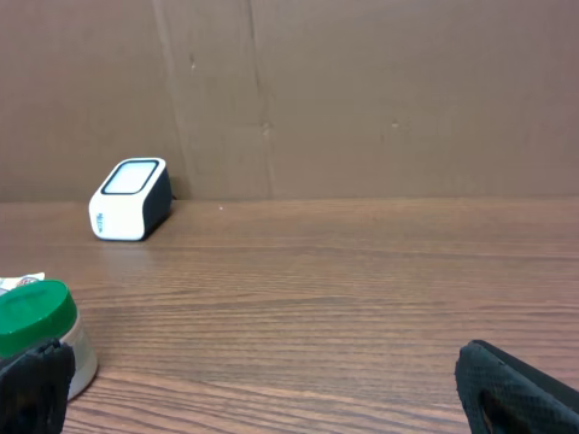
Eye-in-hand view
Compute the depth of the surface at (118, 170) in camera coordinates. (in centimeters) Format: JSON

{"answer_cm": 60}

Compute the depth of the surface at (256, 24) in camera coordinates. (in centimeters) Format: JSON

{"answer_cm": 54}

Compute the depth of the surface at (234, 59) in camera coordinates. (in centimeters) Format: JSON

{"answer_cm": 57}

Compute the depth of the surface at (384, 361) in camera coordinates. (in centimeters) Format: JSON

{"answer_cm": 33}

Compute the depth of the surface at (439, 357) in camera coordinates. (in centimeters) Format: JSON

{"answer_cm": 33}

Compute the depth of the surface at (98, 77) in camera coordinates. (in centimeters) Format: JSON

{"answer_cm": 63}

